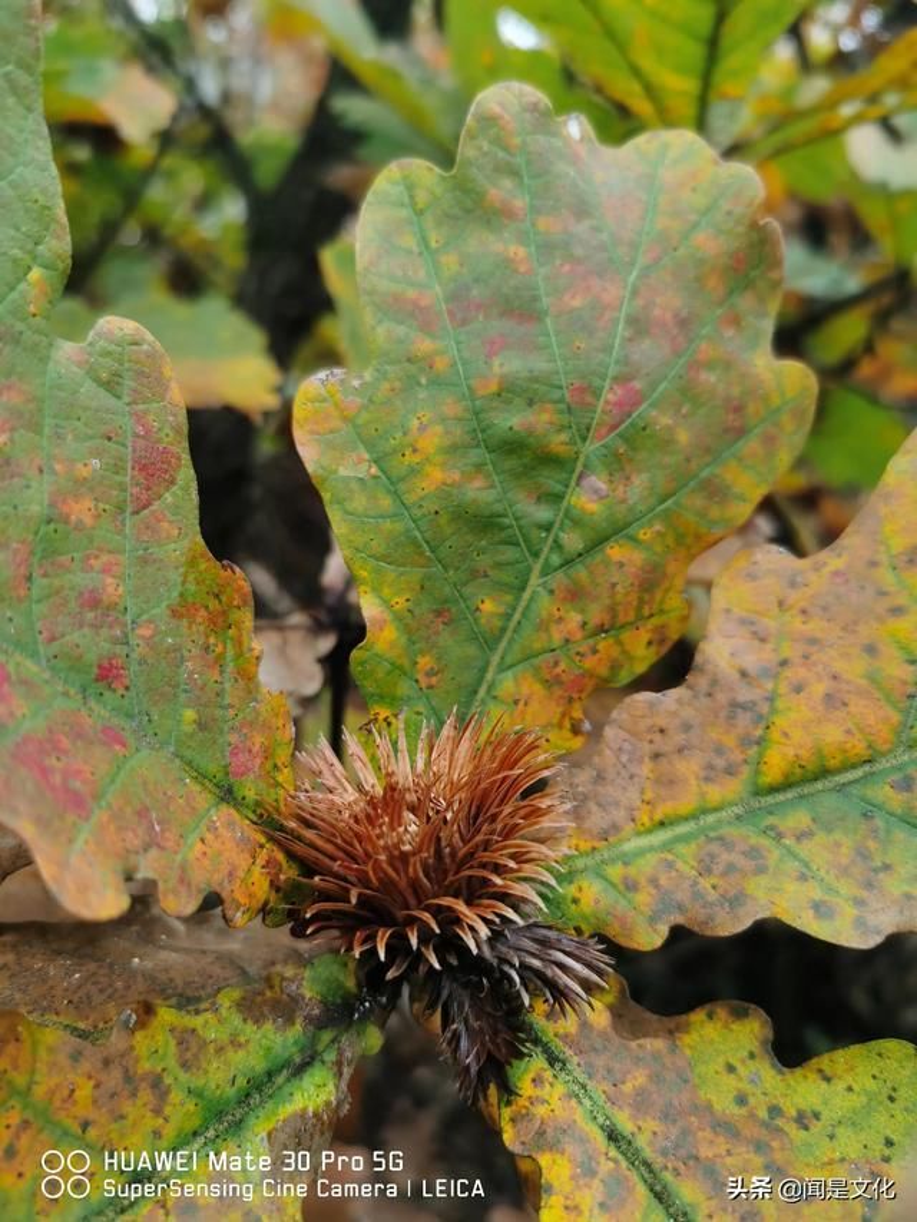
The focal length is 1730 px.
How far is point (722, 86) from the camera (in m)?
0.325
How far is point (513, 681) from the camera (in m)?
0.246
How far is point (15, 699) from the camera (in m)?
0.205
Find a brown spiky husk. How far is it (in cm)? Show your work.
Location: (444, 883)
Endpoints: (373, 731), (525, 1046)
Size in the image = √((525 - 373)² + (1046 - 731)²) = 350 px
Actual size ≈ 4.6 cm
Distance from the camera = focal length × actual size / size in the image = 1730 × 4.6 / 350 = 22.7 cm
